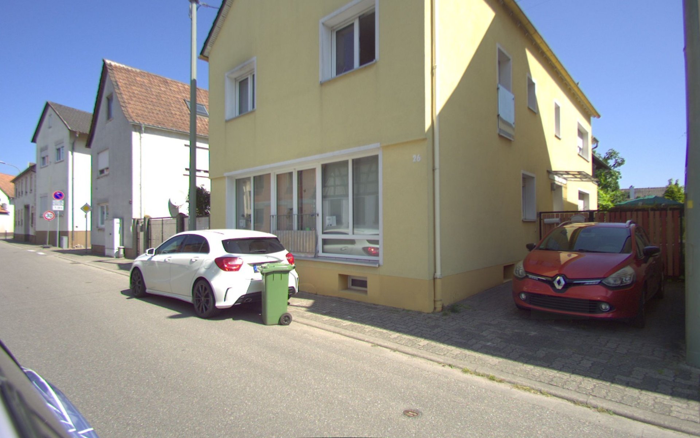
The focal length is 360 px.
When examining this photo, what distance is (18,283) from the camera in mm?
9465

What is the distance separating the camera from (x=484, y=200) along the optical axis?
25.1 ft

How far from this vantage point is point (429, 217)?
6007 millimetres

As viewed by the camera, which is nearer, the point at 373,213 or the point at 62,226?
the point at 373,213

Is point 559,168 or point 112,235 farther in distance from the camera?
point 112,235

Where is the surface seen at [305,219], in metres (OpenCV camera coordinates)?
(-0.93, 0.05, 8.60)

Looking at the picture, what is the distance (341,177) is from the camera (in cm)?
797

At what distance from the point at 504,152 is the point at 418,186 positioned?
3624 mm

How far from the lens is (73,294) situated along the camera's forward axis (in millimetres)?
7947

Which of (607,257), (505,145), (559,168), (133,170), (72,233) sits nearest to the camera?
(607,257)

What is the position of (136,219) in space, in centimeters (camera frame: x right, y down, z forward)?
(-912, 8, 1596)

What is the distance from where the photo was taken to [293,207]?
8.77 m

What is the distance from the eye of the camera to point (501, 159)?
8.39 metres

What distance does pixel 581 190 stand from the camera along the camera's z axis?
51.4 ft

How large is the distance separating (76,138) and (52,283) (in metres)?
19.9

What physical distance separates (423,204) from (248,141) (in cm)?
552

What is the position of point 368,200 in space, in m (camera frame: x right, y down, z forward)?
(0.48, -0.34, 7.46)

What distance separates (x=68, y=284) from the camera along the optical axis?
9.26m

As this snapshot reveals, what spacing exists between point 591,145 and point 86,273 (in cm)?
2171

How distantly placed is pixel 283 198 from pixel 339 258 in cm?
255

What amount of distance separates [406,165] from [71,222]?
26807 millimetres

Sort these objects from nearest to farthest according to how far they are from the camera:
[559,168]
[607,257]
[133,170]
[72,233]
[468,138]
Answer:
1. [607,257]
2. [468,138]
3. [559,168]
4. [133,170]
5. [72,233]

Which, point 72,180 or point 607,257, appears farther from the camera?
point 72,180
